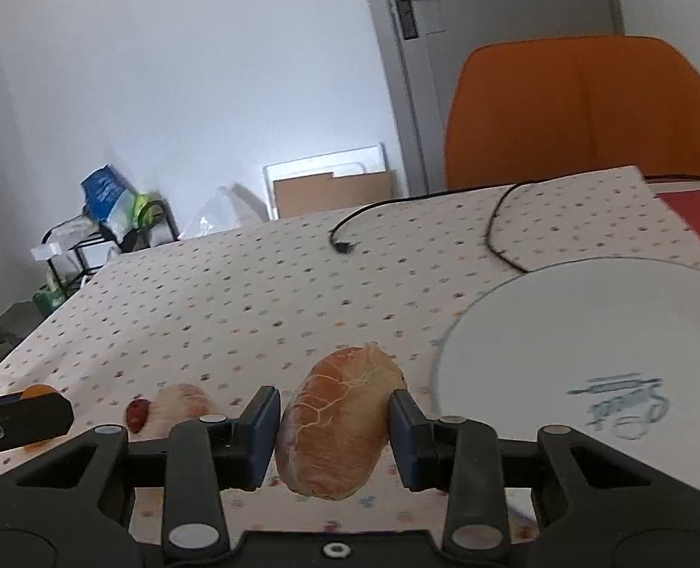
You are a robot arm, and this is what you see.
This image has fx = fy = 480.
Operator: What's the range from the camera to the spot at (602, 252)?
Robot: About 36.2cm.
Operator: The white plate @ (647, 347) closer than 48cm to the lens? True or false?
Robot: True.
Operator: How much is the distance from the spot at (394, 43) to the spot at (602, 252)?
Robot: About 139.0cm.
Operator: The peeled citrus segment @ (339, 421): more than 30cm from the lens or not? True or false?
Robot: False.
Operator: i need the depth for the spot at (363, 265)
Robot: About 43.8cm.
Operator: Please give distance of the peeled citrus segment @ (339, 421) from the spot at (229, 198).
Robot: About 168.2cm.
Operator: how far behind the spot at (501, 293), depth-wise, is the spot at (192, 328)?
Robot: About 12.1cm.
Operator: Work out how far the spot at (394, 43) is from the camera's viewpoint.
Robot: About 150.3cm.
